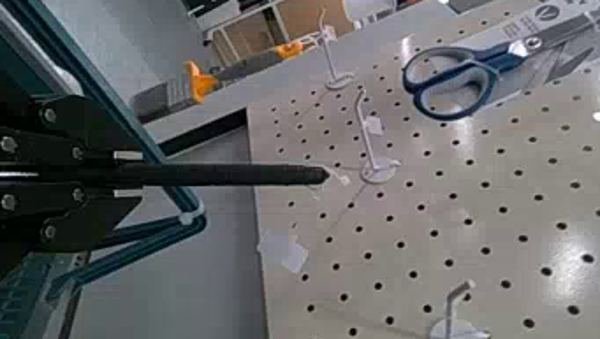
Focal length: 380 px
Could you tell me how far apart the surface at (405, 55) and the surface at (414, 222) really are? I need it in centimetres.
25.8 centimetres
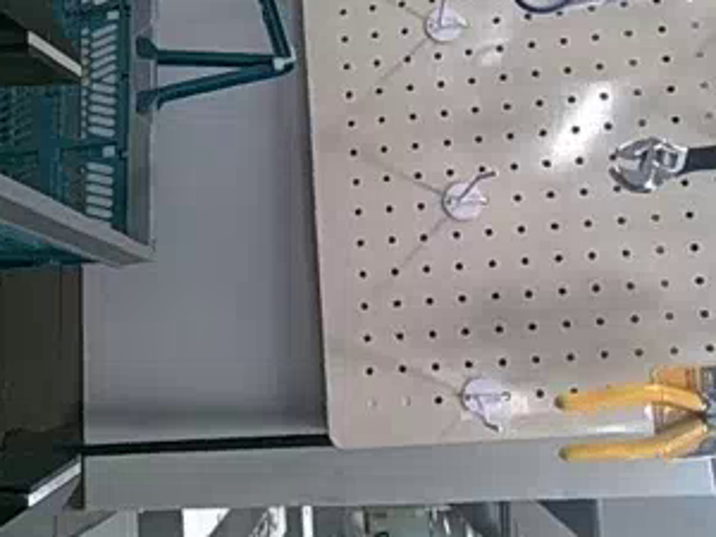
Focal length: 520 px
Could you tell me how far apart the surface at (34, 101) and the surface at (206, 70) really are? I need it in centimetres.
19.6 centimetres
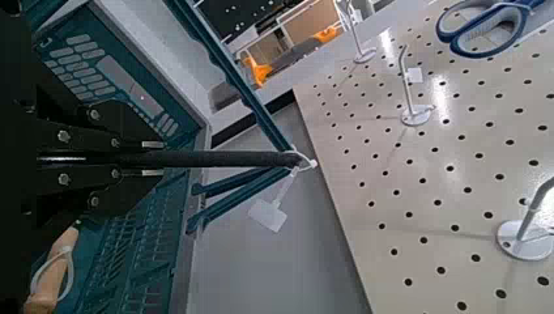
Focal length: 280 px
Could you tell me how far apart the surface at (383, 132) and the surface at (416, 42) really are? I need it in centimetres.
17.7 centimetres
